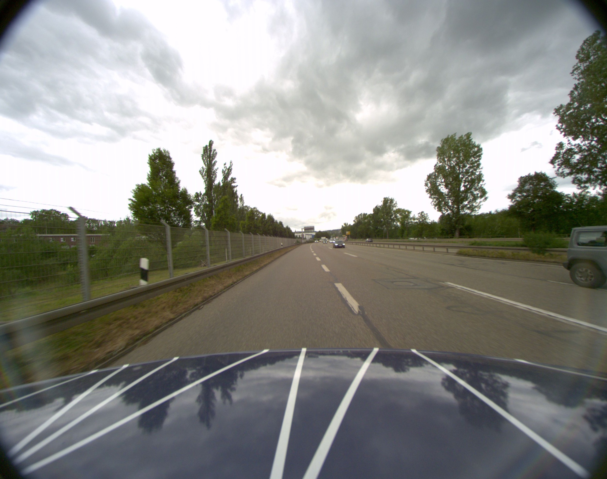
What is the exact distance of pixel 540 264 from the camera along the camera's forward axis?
7014mm

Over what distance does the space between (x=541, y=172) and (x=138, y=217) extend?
160 ft

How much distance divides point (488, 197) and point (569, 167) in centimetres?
2035

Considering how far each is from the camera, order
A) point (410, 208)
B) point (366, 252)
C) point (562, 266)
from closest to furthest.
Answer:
point (562, 266) → point (366, 252) → point (410, 208)

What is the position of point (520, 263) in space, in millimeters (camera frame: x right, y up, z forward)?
(7721, -754, 7637)

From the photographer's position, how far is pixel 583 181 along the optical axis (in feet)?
86.6

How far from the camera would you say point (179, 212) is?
10.6 m

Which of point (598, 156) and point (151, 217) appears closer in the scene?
point (151, 217)

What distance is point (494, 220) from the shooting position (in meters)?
47.1

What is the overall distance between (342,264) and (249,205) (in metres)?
67.7

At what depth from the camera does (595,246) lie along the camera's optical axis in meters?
5.86

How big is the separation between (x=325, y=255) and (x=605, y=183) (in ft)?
118

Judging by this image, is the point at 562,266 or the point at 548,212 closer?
the point at 562,266

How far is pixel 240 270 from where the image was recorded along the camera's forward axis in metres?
11.1

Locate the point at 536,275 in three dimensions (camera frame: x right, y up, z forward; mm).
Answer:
(8481, -1237, 7792)

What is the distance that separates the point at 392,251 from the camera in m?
21.8

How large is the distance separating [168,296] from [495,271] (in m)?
11.8

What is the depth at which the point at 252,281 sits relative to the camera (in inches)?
363

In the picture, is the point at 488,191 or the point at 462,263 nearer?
the point at 462,263

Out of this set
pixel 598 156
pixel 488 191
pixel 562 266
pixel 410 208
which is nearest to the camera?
pixel 562 266

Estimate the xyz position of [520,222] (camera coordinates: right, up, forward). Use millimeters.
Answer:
(34638, 3190, 34268)

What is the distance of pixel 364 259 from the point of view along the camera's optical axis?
15.1 m

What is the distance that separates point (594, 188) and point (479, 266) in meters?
34.2
